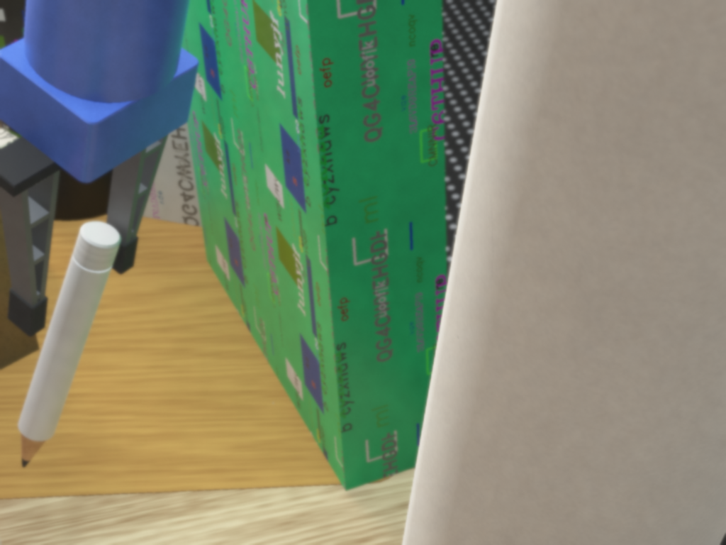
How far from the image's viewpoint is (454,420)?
0.21m

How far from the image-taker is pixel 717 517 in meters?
0.21

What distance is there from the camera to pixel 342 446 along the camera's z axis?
0.65 meters

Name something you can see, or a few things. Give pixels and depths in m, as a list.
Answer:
- marker (67, 334): 0.618 m

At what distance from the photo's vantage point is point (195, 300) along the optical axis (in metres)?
0.81

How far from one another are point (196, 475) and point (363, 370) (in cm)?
11.4

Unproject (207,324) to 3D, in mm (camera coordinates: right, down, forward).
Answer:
(-89, 30, 787)

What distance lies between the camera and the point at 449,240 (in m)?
2.18

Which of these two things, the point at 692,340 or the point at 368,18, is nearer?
the point at 692,340

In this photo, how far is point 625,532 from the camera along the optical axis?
20.1cm

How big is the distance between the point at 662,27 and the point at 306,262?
49.0 centimetres

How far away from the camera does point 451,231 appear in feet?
7.20

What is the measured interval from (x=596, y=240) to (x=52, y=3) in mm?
344

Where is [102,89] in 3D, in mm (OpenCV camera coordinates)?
(-92, -65, 486)

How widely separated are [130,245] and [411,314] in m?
0.13

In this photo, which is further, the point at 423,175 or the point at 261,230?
the point at 261,230

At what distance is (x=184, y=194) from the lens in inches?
33.81

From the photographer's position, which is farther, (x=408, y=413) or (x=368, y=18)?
(x=408, y=413)
